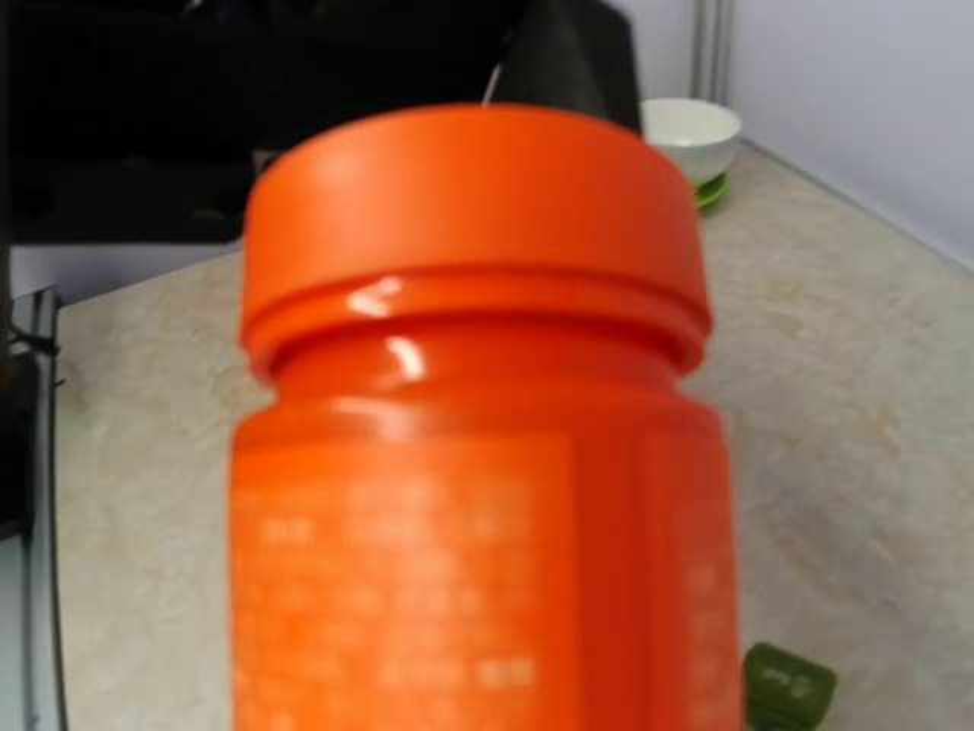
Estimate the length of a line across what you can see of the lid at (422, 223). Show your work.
Actual span ≈ 4.4 cm
Edges: (245, 235), (694, 206)
Apparent span = √((694 − 245)² + (235 − 206)²) = 450 px
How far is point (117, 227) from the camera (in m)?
0.145
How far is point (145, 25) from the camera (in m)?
0.129
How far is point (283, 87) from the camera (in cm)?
14.8
